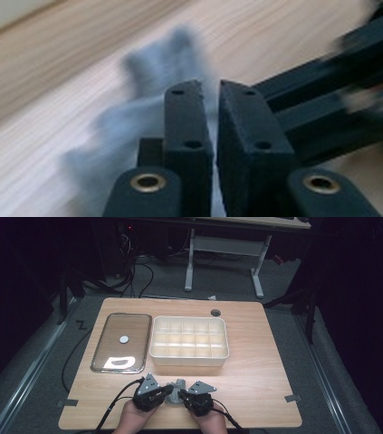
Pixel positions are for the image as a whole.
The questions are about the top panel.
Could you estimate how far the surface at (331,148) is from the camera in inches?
about 5.2 inches
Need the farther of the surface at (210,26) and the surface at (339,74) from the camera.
the surface at (210,26)
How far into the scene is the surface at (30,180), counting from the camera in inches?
about 5.6 inches
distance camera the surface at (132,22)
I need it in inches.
about 7.9 inches
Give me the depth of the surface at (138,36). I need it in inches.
about 7.7 inches
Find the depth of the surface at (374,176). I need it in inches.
about 6.7 inches
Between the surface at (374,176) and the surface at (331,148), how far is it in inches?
about 2.0 inches
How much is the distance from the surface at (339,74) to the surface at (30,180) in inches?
about 4.3 inches
